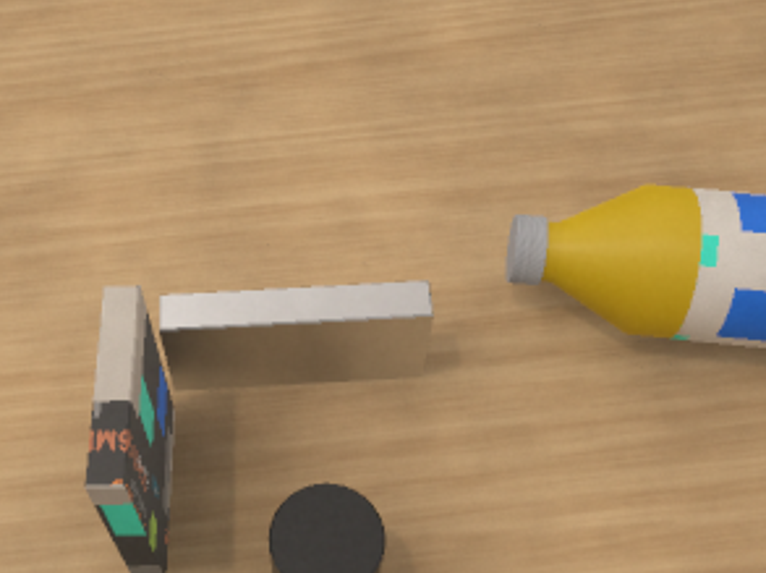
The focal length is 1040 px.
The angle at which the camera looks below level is 58 deg.
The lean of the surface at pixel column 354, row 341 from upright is 0 deg.
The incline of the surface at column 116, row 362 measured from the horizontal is 0 deg.
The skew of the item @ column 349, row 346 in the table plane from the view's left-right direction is 6 deg.
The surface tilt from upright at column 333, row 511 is 90 deg.
